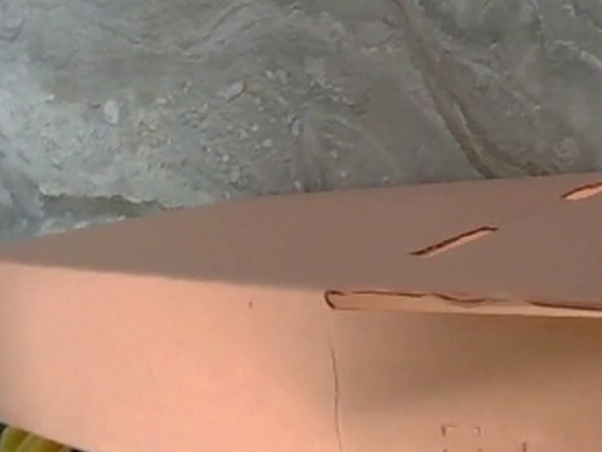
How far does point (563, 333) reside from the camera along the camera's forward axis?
3.38 inches

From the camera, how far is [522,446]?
0.092m

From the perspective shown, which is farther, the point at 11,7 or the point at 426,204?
the point at 11,7

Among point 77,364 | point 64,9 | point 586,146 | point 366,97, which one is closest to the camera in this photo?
point 77,364

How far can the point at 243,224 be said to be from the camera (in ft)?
0.631

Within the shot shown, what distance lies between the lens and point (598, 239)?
4.41 inches

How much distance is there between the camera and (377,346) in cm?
10.4

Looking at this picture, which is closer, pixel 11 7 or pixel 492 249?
pixel 492 249

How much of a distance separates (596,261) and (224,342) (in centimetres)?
5.7

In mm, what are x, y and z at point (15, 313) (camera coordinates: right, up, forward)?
(-61, -19, 181)

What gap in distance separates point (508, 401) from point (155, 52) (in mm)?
248

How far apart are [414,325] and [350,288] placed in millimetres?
11

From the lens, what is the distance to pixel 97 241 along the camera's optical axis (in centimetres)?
19.5

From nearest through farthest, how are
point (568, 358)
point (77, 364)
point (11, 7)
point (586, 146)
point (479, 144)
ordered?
1. point (568, 358)
2. point (77, 364)
3. point (586, 146)
4. point (479, 144)
5. point (11, 7)

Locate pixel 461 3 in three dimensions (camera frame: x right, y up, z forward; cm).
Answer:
(4.1, 5.7, 20.4)

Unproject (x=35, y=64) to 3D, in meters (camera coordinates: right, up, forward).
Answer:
(-0.120, 0.074, 0.386)

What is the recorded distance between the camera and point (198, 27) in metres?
0.288

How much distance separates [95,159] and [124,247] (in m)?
0.192

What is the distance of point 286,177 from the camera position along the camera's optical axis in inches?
10.56

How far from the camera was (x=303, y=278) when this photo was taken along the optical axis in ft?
0.391

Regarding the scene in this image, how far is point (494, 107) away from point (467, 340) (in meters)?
0.120

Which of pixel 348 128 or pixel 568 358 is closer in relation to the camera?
pixel 568 358
